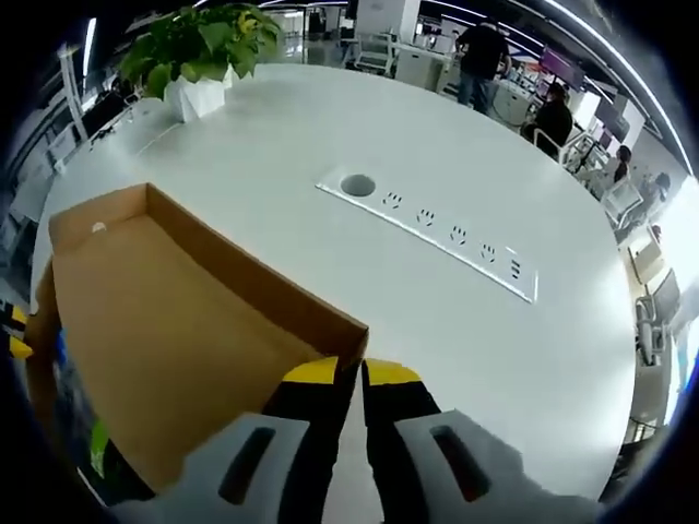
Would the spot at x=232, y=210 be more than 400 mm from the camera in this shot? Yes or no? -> no
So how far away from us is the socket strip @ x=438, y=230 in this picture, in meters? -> 0.237 m
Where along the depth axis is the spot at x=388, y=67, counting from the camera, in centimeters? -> 203.3 cm
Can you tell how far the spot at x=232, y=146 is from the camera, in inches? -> 11.8 in
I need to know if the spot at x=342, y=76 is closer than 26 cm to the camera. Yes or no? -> no
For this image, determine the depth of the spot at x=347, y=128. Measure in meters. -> 0.344 m
